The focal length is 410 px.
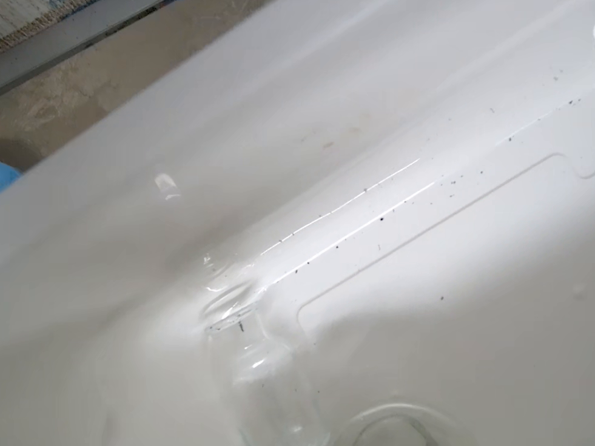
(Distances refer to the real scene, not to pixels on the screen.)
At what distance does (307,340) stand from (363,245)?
63 millimetres

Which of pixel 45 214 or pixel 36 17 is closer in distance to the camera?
pixel 45 214

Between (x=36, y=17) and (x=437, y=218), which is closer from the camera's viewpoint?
(x=437, y=218)

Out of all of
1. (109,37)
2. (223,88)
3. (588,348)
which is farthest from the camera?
(109,37)

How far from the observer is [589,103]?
23.1 cm

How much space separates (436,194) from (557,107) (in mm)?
79

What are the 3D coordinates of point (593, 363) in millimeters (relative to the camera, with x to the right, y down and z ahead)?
(164, 74, 220)

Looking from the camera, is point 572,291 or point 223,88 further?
point 572,291

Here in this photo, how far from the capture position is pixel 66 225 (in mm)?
85

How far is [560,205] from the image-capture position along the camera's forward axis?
0.230m

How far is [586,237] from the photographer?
0.227 metres

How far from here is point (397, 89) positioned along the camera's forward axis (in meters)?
0.116

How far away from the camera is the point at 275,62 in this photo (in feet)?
0.260

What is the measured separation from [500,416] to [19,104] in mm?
358

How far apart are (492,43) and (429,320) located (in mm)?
153

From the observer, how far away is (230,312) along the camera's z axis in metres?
0.249

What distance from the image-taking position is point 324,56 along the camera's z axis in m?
0.083

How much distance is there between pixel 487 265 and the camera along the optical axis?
233 mm

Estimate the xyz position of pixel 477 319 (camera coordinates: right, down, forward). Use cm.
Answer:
(10.3, 5.3, 23.0)

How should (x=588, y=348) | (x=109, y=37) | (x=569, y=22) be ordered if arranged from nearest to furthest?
(x=569, y=22) → (x=588, y=348) → (x=109, y=37)

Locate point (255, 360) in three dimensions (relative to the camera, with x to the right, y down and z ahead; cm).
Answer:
(-2.7, 8.0, 24.4)

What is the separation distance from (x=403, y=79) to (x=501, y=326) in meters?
0.172

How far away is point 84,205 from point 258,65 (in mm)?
43
